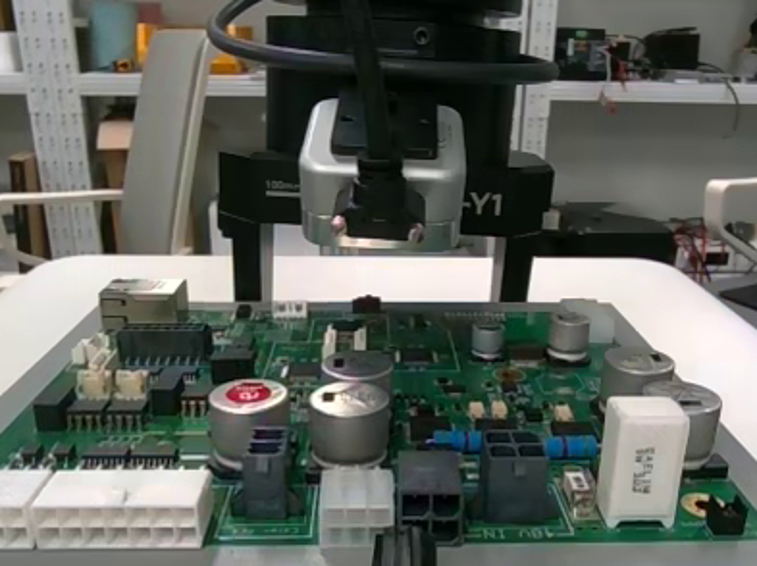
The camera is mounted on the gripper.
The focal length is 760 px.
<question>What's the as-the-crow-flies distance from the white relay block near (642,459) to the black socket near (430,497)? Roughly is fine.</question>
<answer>4 centimetres.</answer>
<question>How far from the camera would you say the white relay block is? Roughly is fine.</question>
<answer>15 centimetres.</answer>
